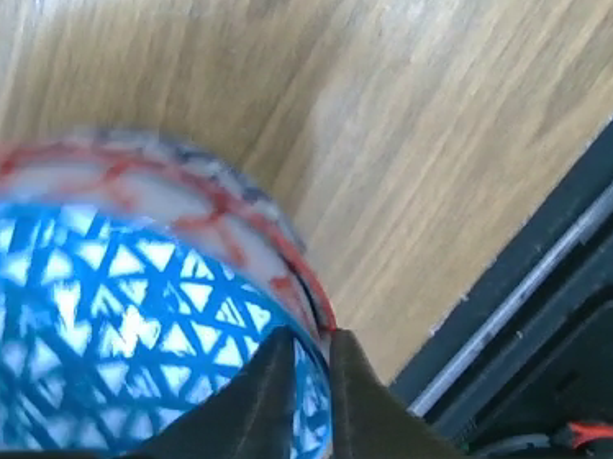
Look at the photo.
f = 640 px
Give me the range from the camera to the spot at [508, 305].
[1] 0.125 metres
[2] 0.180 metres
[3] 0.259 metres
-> [3]
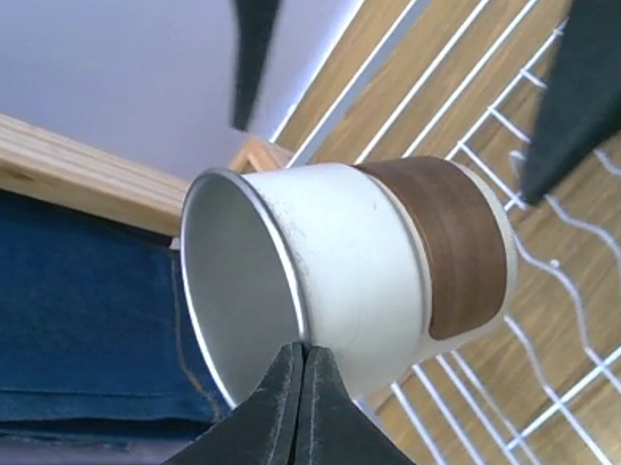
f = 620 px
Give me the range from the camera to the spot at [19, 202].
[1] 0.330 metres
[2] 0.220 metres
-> [1]
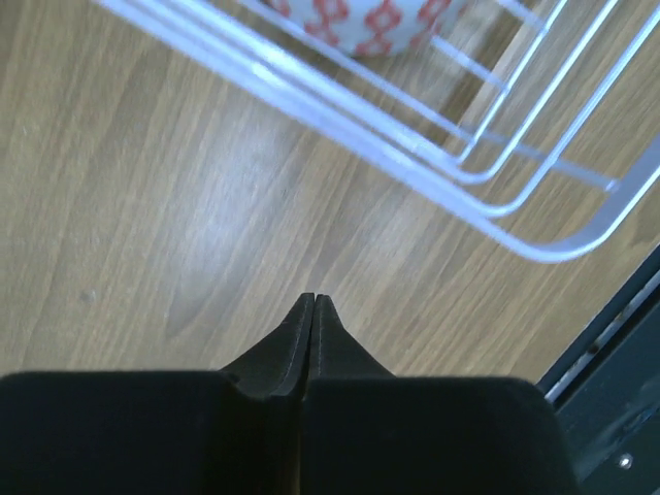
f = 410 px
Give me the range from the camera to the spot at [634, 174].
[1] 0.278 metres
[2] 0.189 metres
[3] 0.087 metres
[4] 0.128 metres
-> [4]
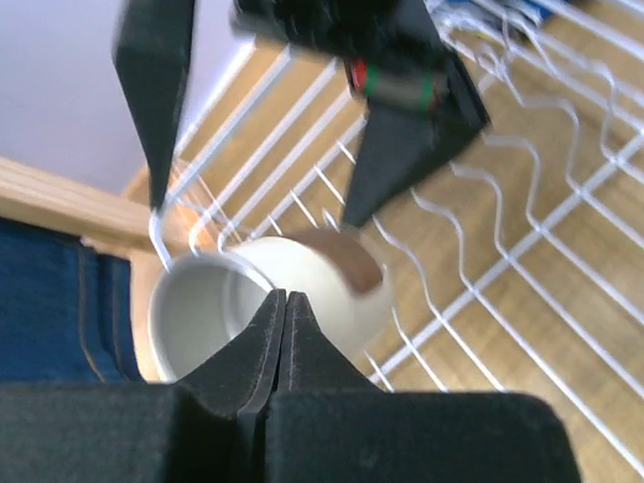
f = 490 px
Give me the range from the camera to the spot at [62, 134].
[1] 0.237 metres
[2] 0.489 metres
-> [2]
